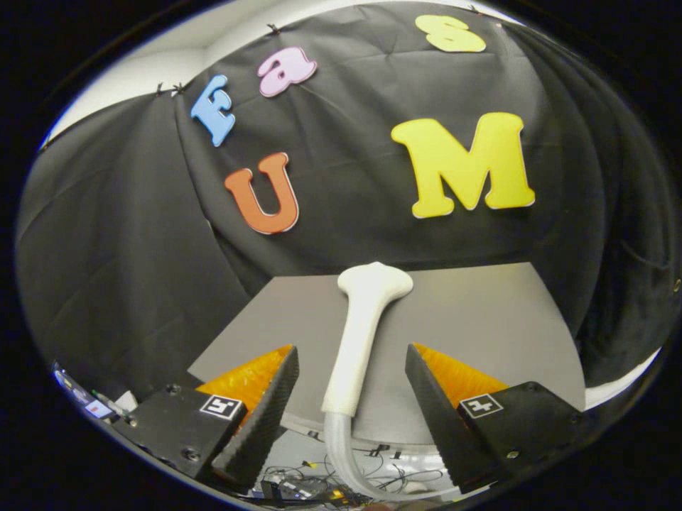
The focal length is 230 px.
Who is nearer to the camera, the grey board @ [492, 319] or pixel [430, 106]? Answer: The grey board @ [492, 319].
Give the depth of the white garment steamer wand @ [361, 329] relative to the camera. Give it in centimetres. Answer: 24.8 centimetres.
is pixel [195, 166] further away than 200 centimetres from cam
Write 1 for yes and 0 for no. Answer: 0
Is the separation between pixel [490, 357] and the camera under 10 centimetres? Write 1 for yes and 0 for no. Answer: 0
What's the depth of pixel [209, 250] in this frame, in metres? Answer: 0.867 metres.
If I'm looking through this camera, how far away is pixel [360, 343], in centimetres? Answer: 23.1 centimetres.
